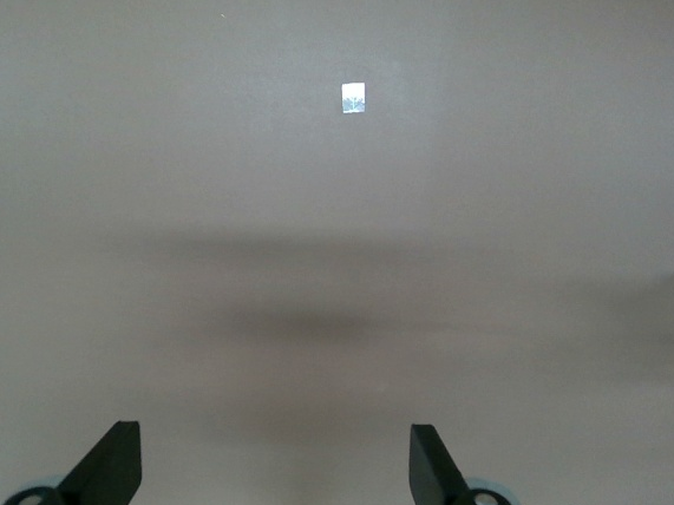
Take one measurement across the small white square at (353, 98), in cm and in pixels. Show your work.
Real span ≈ 3.1 cm
Edge pixels: (353, 83), (353, 112)
Apparent span = 112 - 83 = 29 px
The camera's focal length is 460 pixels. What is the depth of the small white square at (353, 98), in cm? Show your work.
Depth = focal length × real span / apparent span = 460 × 3.1 / 29 = 49.2 cm
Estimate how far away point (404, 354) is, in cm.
56.7
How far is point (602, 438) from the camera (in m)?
0.588
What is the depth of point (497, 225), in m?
0.528
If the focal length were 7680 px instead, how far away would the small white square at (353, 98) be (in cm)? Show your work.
Depth = focal length × real span / apparent span = 7680 × 3.1 / 29 = 821.0 cm
